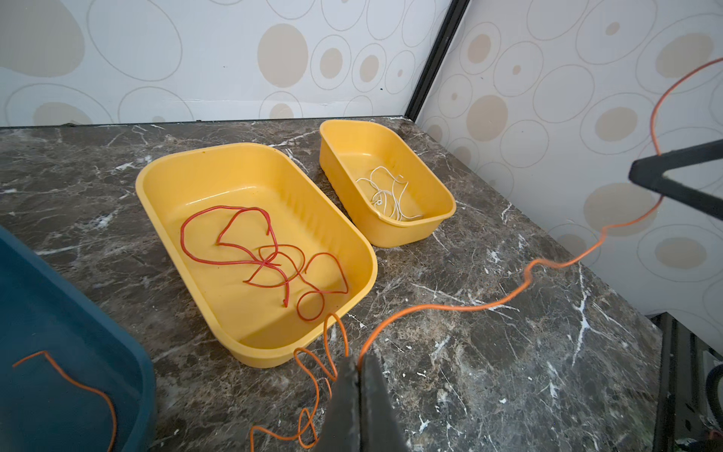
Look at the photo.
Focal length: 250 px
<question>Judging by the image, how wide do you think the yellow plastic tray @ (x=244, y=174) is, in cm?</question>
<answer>approx. 17.0 cm</answer>
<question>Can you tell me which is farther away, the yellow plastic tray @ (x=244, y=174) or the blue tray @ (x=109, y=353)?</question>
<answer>the yellow plastic tray</answer>
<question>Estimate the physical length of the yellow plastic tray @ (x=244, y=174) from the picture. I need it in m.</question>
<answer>approx. 0.240 m</answer>
